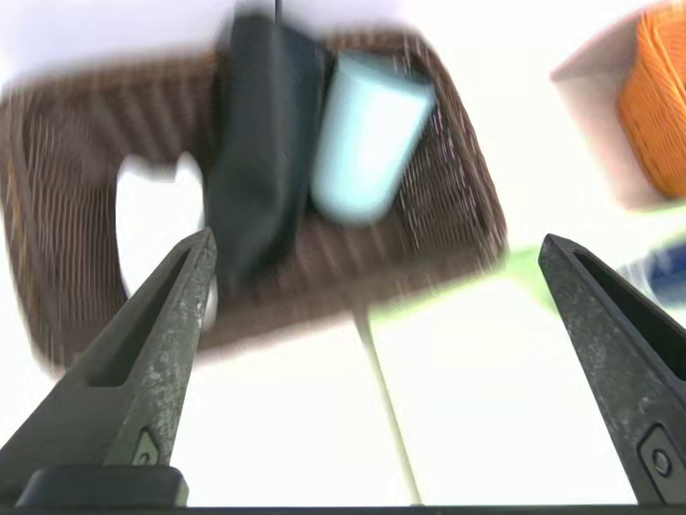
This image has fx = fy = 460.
What distance separates pixel (371,331) from the camera?
37.5 cm
I'm trying to figure out if pixel (636,461) or pixel (209,21) is closer to the camera. Which?
pixel (636,461)
Which has more distance from the camera: pixel (161,306) or pixel (76,423)?
pixel (161,306)
